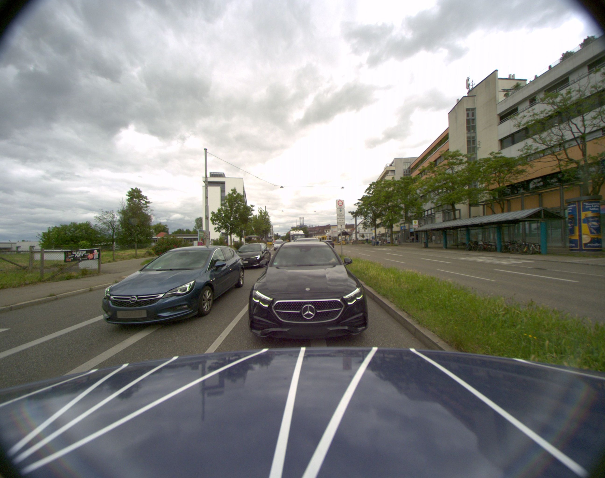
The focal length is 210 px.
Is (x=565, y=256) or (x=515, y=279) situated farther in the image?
(x=565, y=256)

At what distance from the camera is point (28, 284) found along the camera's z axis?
25.4 feet

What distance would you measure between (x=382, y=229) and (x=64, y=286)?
73.2 metres

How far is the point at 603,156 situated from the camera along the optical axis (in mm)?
16275

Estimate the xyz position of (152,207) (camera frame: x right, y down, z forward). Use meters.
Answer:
(-38.89, -8.65, 54.67)

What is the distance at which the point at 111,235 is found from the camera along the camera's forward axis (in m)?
43.6

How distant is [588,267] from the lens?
1172cm

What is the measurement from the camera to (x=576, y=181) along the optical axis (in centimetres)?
1795

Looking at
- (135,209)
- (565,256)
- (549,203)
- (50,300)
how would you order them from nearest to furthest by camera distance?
(50,300), (565,256), (549,203), (135,209)

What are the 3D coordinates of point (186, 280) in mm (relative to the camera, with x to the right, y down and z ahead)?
(-2343, 777, 4250)

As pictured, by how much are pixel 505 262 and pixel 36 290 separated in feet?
81.0

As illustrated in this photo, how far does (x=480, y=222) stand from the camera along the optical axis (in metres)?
20.3

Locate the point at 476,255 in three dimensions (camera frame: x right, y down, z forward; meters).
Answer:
(15.73, 1.26, 19.28)

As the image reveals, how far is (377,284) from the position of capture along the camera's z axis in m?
6.13

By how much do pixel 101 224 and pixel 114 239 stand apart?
457 cm

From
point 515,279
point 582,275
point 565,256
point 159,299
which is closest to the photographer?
point 159,299

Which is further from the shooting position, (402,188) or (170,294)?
(402,188)

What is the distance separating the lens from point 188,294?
4.02 m

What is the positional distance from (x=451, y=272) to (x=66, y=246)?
176ft

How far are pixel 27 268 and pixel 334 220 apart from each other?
17299mm

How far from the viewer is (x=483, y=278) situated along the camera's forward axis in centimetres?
901

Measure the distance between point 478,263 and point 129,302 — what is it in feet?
60.5

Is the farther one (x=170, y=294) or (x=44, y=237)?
(x=44, y=237)
